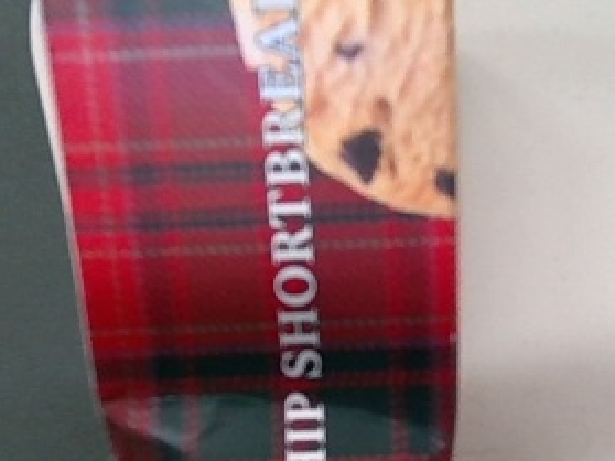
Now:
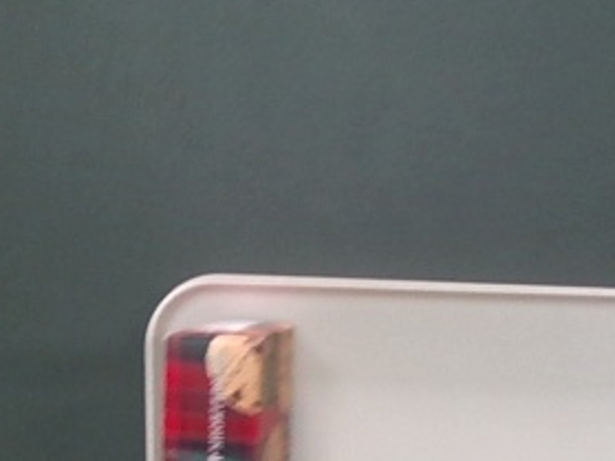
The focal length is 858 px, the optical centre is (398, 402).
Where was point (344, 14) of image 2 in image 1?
out of view
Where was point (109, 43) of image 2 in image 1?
out of view
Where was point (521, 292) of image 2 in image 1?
out of view
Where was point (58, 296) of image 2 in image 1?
out of view
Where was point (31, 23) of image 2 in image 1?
out of view
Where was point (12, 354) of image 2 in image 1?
out of view
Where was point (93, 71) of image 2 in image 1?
out of view
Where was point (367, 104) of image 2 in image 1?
out of view
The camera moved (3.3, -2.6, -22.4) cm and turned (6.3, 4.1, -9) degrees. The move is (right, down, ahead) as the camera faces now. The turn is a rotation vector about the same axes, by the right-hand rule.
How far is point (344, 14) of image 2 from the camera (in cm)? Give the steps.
In image 1: out of view, so can't triangulate
Estimated depth ≈ 39.8 cm
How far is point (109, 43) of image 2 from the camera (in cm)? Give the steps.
In image 1: out of view, so can't triangulate
Estimated depth ≈ 39.6 cm
